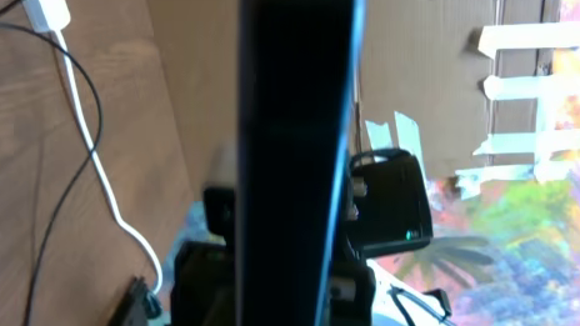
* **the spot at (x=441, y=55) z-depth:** 0.932 m
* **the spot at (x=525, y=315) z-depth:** 1.242 m
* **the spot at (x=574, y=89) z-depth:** 0.986 m
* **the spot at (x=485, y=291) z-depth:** 1.208 m
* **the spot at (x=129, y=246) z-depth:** 0.672 m
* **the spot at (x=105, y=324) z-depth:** 0.572 m
